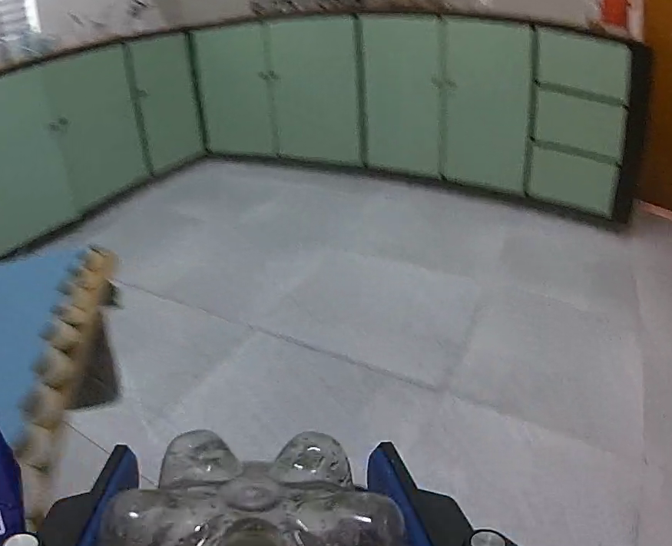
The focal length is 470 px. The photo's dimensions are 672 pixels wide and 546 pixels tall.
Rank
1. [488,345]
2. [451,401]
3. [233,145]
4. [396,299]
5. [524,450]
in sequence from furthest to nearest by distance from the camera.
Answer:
[233,145] → [396,299] → [488,345] → [451,401] → [524,450]

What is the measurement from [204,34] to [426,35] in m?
1.139

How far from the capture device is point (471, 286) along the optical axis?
1.353 meters

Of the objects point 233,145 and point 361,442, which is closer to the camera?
point 361,442

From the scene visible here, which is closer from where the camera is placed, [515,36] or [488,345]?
[488,345]

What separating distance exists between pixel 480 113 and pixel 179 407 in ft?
5.123

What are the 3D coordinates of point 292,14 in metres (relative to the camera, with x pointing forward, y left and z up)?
(1.925, 0.150, 1.187)

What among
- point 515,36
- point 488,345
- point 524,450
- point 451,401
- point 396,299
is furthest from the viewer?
point 515,36

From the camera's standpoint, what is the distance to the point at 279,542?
7.4 centimetres

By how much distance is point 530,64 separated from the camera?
5.191ft

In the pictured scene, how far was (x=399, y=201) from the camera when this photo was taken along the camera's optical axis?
74.82 inches

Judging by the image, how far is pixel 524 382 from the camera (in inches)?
39.61

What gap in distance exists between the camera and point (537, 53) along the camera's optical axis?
154.7cm

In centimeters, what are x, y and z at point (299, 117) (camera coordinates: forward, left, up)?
(216.7, 15.5, 74.4)

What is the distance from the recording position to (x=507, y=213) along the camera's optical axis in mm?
1830

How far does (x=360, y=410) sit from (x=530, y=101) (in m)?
1.391

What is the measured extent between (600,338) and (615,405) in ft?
0.826

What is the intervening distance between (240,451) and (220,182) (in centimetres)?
158.9

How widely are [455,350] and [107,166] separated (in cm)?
168.3

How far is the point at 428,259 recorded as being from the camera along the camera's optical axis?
4.894 feet

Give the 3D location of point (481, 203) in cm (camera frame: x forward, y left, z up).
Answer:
(190.4, -61.4, 29.5)

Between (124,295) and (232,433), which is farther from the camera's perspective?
(124,295)

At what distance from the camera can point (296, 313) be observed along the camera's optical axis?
1.241 meters
